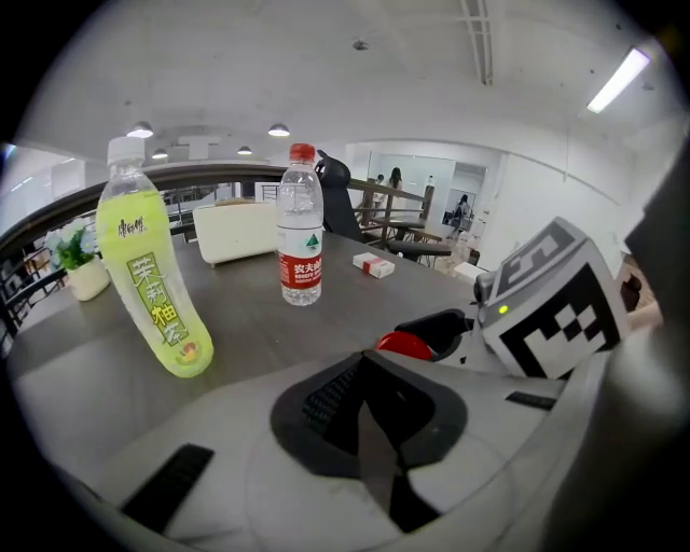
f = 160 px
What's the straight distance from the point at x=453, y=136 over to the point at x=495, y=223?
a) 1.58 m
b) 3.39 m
a)
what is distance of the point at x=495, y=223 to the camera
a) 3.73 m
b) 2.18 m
b)
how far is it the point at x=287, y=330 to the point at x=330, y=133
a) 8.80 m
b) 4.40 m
b)
